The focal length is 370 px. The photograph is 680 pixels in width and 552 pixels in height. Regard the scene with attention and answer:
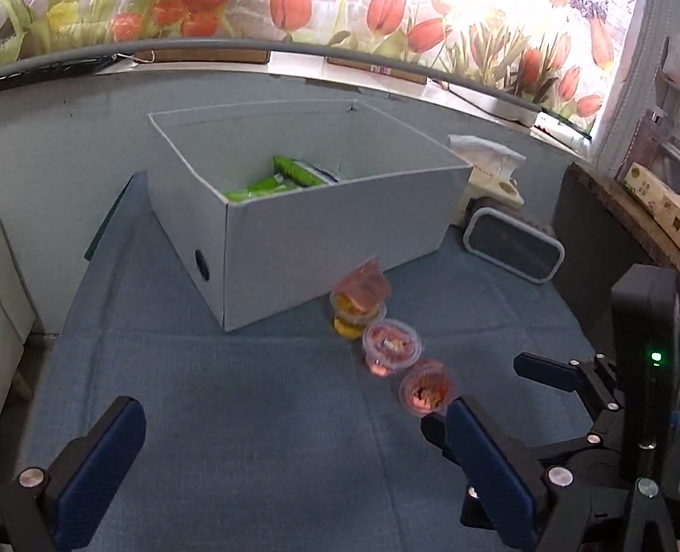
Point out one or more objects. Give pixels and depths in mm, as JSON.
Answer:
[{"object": "white box", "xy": [333, 233], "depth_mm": 287}]

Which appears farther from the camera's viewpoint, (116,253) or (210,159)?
(210,159)

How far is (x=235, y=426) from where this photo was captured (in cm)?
22.6

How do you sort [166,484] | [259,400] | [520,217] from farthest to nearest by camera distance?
[520,217]
[259,400]
[166,484]

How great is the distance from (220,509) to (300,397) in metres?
0.101

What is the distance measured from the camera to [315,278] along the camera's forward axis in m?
0.312

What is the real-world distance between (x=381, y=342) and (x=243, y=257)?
120 mm

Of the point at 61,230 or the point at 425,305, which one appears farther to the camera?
the point at 61,230

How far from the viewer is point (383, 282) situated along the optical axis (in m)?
0.290

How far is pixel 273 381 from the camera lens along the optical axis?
26.0cm

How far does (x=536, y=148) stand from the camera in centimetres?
65.5

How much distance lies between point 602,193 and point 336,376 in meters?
0.687

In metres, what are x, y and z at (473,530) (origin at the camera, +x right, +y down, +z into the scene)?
(0.101, 0.177, 0.199)

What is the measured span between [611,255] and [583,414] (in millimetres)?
928

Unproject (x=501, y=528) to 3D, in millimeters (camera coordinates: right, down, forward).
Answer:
(43, 62, 69)

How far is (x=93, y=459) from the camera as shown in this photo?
0.066 metres

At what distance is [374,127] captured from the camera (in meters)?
0.462

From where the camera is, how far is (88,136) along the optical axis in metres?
0.473
